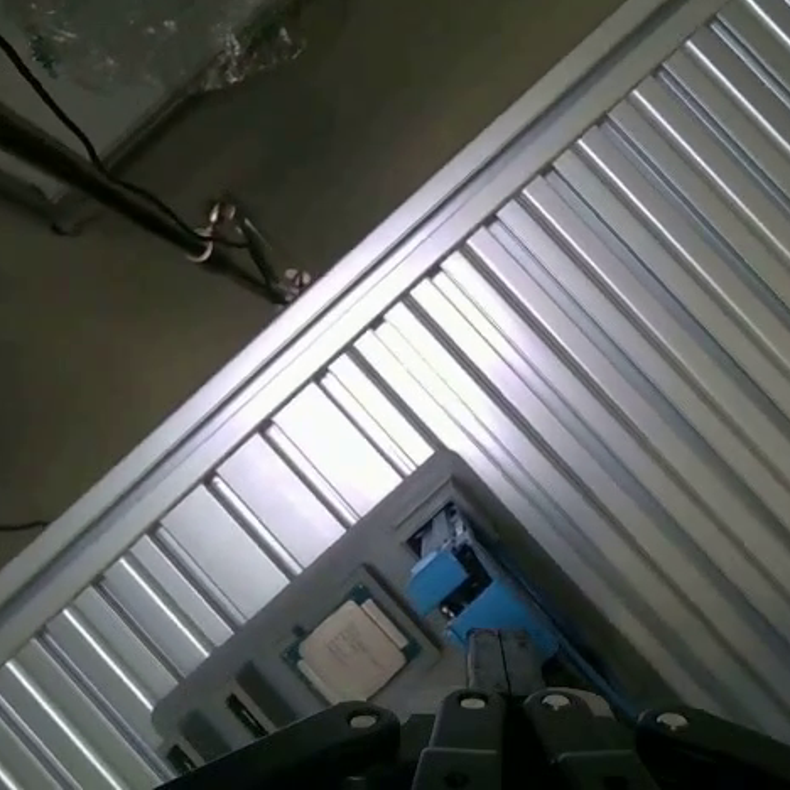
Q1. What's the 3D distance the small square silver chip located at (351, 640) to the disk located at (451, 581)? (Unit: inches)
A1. approx. 6.3 in

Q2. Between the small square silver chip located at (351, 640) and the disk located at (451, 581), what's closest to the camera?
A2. the disk

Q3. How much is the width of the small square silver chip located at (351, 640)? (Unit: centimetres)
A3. approx. 5.0 cm

